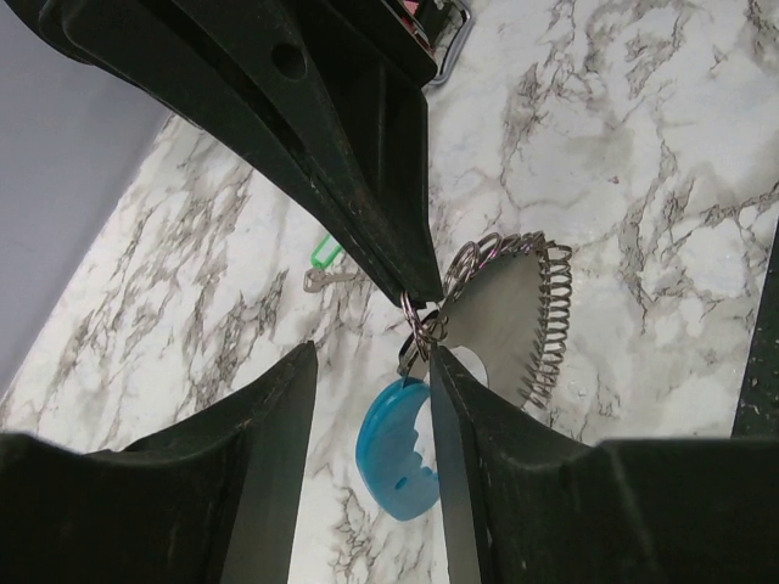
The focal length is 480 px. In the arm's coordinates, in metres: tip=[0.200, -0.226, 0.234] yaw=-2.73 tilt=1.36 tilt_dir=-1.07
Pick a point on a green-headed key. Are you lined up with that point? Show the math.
Green-headed key: pixel (323, 253)
Spot straight below the gripper: (400, 377)
Error right in the picture ≈ -0.152 m
Error up in the picture ≈ 0.193 m
Picture right, in the arm's axes = (cos(yaw), sin(yaw)) = (cos(-2.73), sin(-2.73)) = (-0.916, -0.400)
Picture up, in the arm's axes = (-sin(yaw), cos(yaw)) = (0.400, -0.916)
Move = error right · picture right + error up · picture up = -0.152 · (-0.916, -0.400) + 0.193 · (0.400, -0.916) = (0.216, -0.116) m
Target = tip + move = (0.200, -0.226) + (0.216, -0.116) = (0.416, -0.342) m
Length of the move = √(0.216² + (-0.116)²) = 0.245 m
Lined up (within 0.02 m)? 0.245 ≥ 0.02, so no
